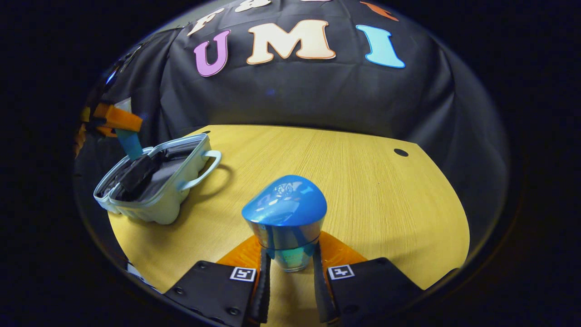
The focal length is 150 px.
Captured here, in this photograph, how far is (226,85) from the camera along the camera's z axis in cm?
55.7

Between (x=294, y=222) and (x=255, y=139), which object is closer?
(x=294, y=222)

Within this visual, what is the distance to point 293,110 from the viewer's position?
571mm

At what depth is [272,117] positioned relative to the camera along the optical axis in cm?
62.1

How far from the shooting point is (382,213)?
210 millimetres

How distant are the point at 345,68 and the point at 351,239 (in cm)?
60.4

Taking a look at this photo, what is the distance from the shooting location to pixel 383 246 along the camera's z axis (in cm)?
15.3

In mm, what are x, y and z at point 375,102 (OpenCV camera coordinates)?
(334, -293, 442)

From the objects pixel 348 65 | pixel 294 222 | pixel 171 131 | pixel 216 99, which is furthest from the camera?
pixel 171 131

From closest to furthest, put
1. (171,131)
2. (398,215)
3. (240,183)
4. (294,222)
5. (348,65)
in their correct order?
(294,222) → (398,215) → (240,183) → (348,65) → (171,131)

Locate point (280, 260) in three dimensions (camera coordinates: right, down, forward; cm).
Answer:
(-0.8, 8.9, 10.1)

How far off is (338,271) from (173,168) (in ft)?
1.569

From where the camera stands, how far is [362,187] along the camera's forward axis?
0.906 ft

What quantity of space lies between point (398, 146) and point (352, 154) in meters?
0.238

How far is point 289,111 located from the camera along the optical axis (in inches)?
22.88

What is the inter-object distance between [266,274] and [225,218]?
0.183m

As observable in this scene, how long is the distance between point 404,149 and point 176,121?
137.5 cm

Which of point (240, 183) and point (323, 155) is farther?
point (323, 155)

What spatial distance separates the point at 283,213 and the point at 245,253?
0.192 feet

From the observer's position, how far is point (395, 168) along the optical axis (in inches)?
12.75

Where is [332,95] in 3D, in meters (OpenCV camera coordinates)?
(0.167, -0.325, 0.482)

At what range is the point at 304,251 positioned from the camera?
0.305ft
